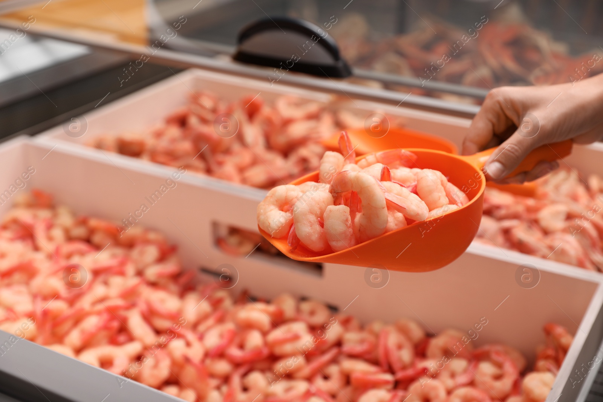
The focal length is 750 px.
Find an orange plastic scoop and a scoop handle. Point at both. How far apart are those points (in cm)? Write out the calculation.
Orange plastic scoop: pixel (432, 231), depth ≈ 58.1 cm
Scoop handle: pixel (531, 156), depth ≈ 66.7 cm
Difference across the image ≈ 12.1 cm
Depth difference = 66.7 - 58.1 = 8.6 cm
Total distance = sqrt(difference across the image^2 + depth difference^2) = sqrt(12.1^2 + 8.6^2) = 14.8 cm
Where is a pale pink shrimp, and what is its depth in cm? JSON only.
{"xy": [368, 200], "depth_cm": 54.5}
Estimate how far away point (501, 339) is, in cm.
75.8
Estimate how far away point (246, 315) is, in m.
0.771
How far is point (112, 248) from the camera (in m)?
0.895
